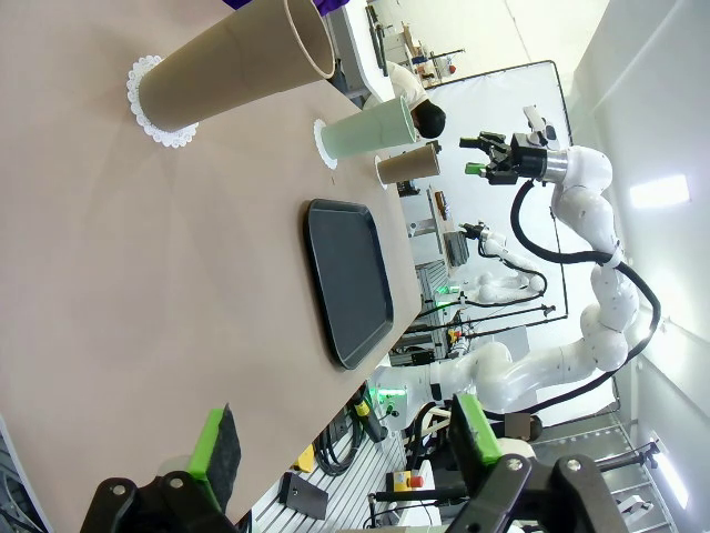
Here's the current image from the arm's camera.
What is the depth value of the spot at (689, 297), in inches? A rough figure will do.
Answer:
90 inches
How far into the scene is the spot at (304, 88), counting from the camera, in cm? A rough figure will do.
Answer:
68 centimetres
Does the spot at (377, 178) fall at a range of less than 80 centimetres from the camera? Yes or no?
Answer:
no
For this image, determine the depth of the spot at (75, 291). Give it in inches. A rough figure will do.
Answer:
9 inches
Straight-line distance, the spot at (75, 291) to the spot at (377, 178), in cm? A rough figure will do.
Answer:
94 centimetres
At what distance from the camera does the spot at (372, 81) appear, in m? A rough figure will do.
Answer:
1.36 metres
